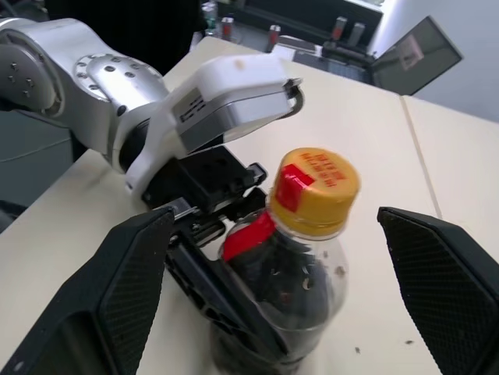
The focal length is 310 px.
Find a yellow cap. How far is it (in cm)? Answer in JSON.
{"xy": [316, 183], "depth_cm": 10.3}
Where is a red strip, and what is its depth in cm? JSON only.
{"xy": [242, 241], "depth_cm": 13.5}
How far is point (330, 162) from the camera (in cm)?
11.3
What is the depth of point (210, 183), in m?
0.161
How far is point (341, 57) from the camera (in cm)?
101.1
